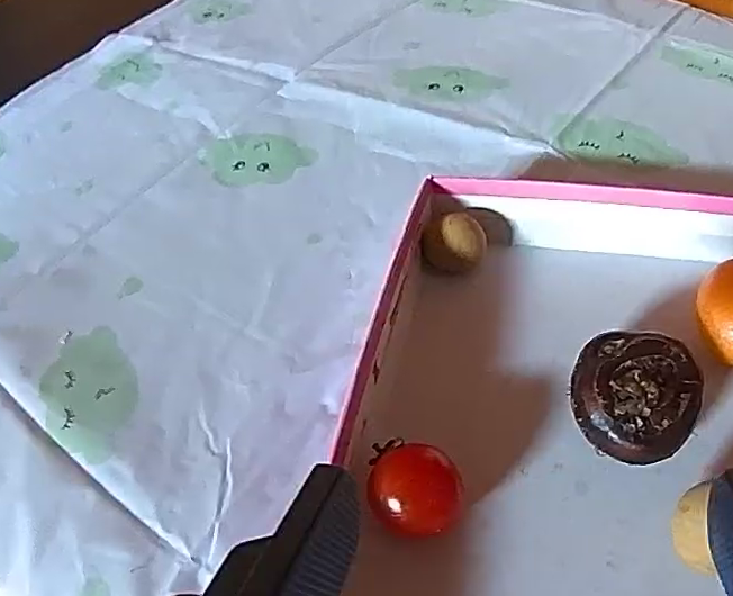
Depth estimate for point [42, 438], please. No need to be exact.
25 centimetres
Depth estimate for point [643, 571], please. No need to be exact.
18 centimetres
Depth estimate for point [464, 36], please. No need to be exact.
42 centimetres
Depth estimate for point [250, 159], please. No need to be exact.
36 centimetres
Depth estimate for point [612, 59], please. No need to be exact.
38 centimetres
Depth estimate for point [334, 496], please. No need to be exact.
11 centimetres
